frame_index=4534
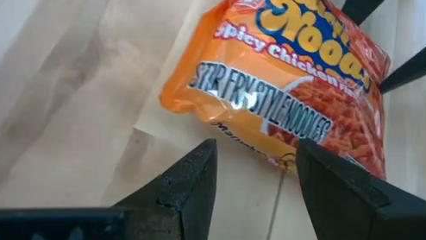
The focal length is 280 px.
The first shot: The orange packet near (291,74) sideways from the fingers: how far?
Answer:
0.017 m right
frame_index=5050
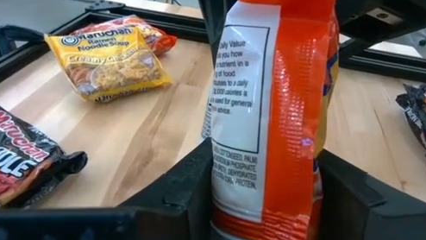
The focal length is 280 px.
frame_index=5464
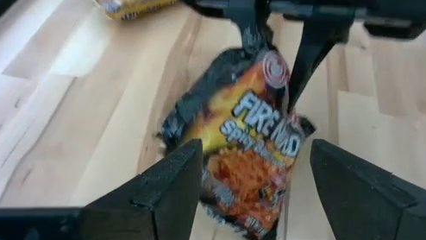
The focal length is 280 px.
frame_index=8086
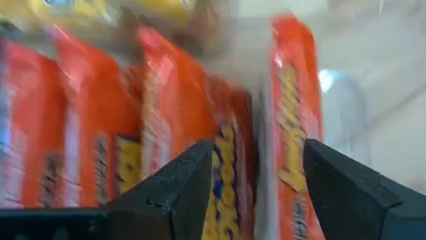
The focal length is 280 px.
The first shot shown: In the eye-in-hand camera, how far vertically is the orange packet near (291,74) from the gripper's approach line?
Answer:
0.024 m up
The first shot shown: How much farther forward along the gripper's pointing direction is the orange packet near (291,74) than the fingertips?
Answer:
0.029 m
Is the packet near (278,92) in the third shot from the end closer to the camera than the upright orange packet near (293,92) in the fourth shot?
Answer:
yes
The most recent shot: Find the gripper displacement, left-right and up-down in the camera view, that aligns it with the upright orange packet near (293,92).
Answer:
0.022 m right; 0.009 m up
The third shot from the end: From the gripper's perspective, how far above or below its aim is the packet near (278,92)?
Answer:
0.032 m up
